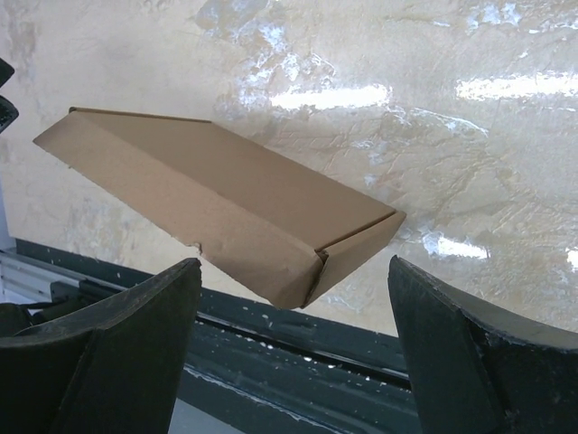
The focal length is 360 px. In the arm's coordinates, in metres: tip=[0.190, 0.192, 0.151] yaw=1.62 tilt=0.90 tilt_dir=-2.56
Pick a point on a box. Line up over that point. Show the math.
Box: pixel (287, 231)
Spot straight below the gripper: (292, 265)
Offset right in the picture ≈ -0.008 m
Offset up in the picture ≈ 0.012 m
Picture right, in the arm's axes = (cos(yaw), sin(yaw)) = (cos(1.62), sin(1.62)) = (-0.049, 0.999)
Picture up, in the arm's axes = (-sin(yaw), cos(yaw)) = (-0.999, -0.049)
Move = offset right × picture right + offset up × picture up = -0.008 × (-0.049, 0.999) + 0.012 × (-0.999, -0.049) = (-0.012, -0.009) m
Goal = tip + move = (0.190, 0.192) + (-0.012, -0.009) = (0.178, 0.183) m
Length of the move = √((-0.012)² + (-0.009)²) = 0.015 m
Already lined up (within 0.02 m)? 0.015 < 0.02, so yes
